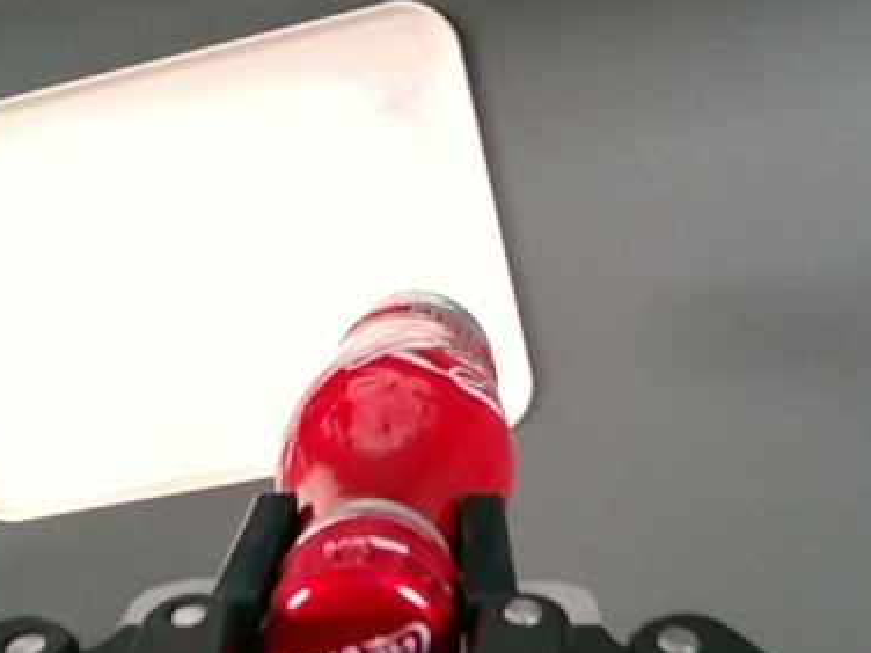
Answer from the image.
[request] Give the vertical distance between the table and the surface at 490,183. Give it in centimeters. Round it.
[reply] 0
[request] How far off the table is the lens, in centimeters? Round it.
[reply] 54
